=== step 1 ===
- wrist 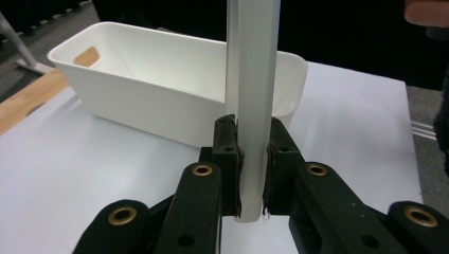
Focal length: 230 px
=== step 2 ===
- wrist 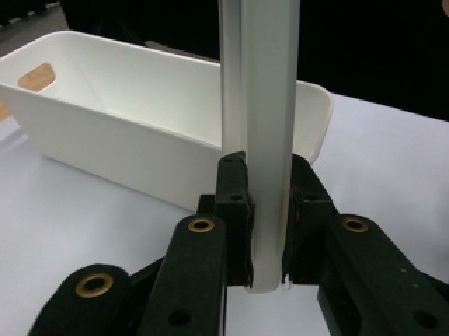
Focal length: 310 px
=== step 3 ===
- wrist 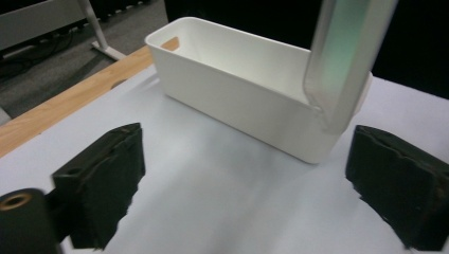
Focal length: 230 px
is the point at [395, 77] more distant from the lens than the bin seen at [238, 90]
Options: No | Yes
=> Yes
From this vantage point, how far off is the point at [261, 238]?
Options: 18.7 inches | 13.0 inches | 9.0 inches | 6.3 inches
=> 9.0 inches
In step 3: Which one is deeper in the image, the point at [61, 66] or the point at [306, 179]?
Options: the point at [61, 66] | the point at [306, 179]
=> the point at [61, 66]
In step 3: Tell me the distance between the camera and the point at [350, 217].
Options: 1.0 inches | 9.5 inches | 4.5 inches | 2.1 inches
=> 9.5 inches
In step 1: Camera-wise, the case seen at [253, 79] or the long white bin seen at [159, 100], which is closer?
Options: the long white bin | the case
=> the case
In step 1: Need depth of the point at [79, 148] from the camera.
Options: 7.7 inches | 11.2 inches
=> 11.2 inches
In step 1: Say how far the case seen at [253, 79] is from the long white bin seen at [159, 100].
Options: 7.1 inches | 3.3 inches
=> 7.1 inches
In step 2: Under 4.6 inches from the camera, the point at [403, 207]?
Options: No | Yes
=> No
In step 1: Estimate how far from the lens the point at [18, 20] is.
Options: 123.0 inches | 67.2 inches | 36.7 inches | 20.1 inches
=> 67.2 inches
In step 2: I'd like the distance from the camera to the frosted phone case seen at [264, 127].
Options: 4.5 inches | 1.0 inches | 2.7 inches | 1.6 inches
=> 2.7 inches
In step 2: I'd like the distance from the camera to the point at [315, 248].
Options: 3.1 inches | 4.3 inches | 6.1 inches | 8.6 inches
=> 3.1 inches
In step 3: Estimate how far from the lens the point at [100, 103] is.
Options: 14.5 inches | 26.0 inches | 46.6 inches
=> 14.5 inches
